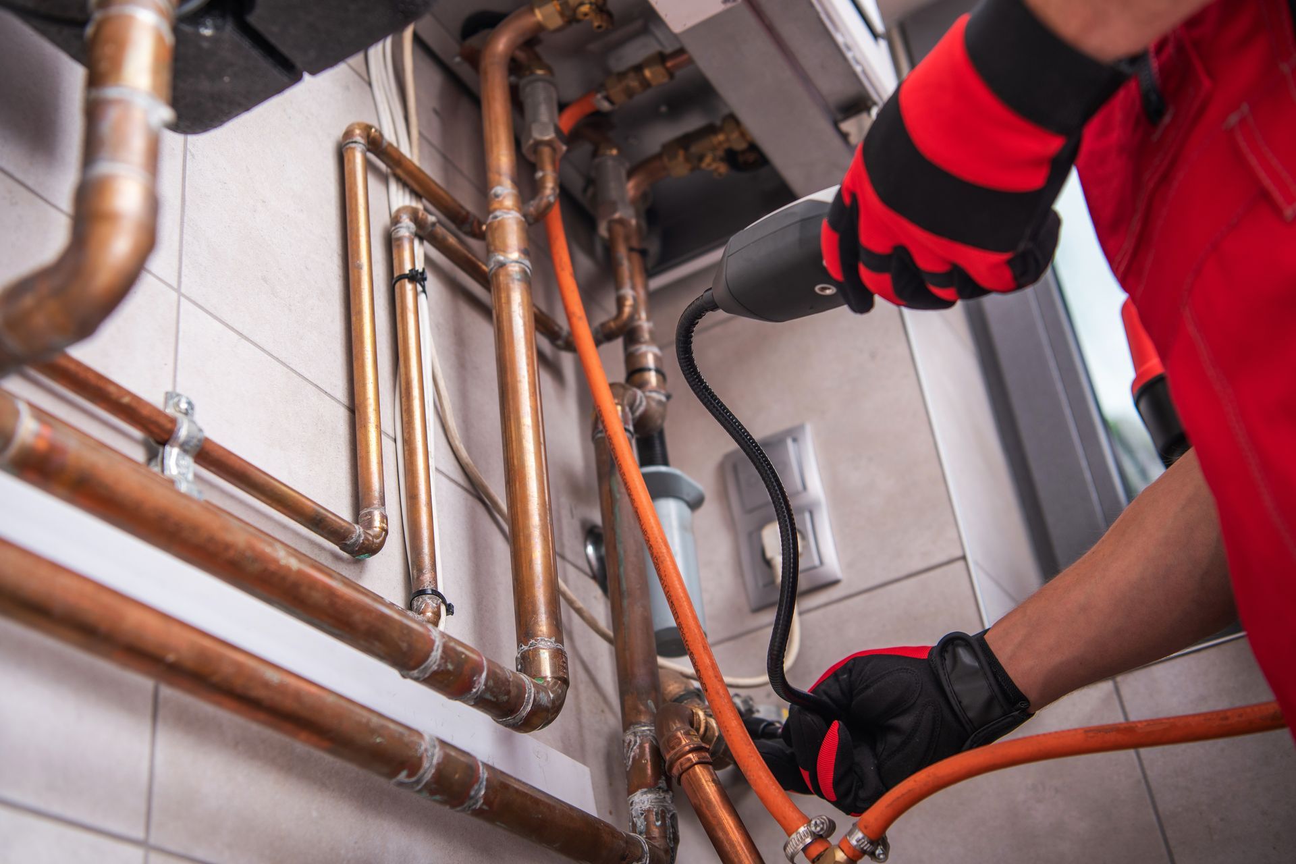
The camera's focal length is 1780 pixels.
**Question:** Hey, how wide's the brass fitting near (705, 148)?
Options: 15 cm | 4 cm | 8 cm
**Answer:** 4 cm

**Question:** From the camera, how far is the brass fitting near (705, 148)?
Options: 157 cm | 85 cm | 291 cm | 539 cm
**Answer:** 157 cm

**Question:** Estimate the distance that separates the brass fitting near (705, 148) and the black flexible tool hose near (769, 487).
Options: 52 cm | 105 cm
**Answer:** 52 cm

